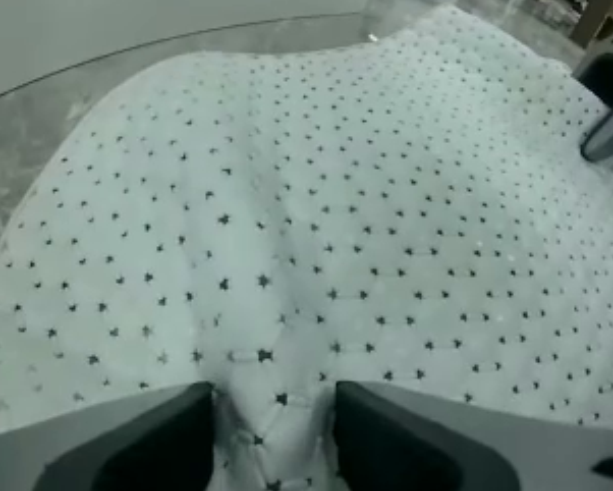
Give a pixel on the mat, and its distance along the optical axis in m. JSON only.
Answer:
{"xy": [349, 204], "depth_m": 0.161}

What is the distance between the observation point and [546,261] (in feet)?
0.536

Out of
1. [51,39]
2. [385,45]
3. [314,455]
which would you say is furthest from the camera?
[385,45]

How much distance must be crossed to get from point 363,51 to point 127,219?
0.272 meters

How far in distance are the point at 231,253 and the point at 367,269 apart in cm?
6.4

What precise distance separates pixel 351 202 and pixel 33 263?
0.516 ft

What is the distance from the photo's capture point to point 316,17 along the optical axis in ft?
1.059

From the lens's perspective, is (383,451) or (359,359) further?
(359,359)

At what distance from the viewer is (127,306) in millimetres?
107

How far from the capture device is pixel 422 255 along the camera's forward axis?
0.151 metres

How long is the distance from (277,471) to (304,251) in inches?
3.57

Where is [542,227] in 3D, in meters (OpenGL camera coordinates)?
(0.157, 0.011, -0.179)

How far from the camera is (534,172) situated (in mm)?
212

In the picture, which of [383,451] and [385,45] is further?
[385,45]

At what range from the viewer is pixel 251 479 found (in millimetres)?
85

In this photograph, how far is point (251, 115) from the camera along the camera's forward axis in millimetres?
184

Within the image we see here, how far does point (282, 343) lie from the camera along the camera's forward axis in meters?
0.108

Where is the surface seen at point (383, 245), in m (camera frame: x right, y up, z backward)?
(0.038, 0.000, -0.151)
